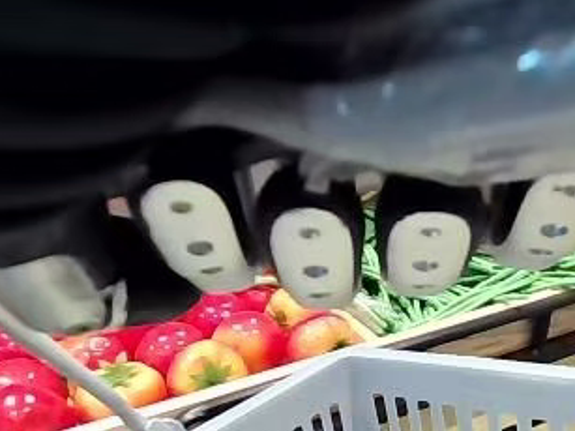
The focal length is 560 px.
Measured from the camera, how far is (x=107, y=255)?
89 mm

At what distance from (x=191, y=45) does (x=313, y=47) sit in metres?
0.013

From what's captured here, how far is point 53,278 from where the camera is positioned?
0.278 feet

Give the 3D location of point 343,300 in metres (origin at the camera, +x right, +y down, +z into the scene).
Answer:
(0.010, 0.015, 0.096)

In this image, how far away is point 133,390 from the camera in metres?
0.517

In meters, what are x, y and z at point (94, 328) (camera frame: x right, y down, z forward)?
(-0.032, 0.019, 0.096)

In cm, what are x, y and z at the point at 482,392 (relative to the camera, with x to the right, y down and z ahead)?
(9.5, 8.6, 26.2)

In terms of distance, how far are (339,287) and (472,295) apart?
671mm

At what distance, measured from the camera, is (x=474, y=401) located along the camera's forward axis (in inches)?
10.45

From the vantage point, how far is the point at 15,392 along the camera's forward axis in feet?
1.481

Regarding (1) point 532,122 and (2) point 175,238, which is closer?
(1) point 532,122

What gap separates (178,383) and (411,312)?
304mm

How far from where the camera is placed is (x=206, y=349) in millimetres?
550

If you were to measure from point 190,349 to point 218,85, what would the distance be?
0.516 metres

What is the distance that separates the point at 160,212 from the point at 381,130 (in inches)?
1.38

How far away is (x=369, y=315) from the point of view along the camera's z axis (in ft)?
2.152

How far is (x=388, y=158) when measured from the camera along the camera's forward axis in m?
0.066

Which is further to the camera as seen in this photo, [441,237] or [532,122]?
[441,237]

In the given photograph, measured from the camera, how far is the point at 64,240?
0.080m
